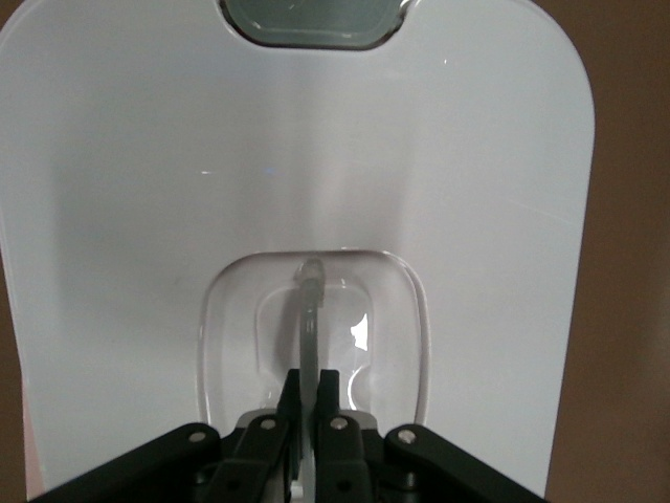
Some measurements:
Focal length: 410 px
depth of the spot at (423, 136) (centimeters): 16
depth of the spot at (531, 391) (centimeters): 19
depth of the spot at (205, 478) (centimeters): 11
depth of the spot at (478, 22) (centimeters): 15
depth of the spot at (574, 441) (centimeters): 42
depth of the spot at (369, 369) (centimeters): 19
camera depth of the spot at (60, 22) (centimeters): 14
